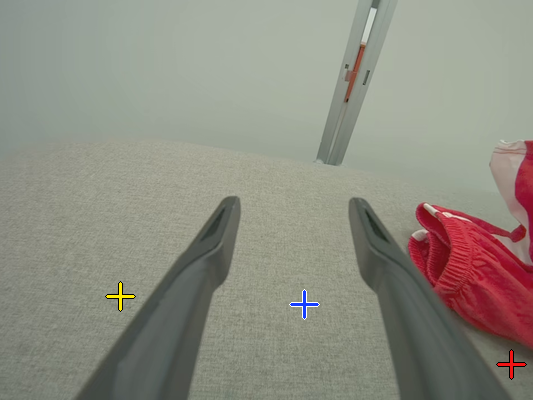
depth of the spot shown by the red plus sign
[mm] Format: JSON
{"estimate_mm": 201}
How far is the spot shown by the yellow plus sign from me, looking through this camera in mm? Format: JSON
{"estimate_mm": 208}
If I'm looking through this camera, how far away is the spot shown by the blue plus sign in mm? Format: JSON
{"estimate_mm": 222}
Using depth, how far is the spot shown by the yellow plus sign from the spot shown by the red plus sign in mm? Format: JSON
{"estimate_mm": 314}
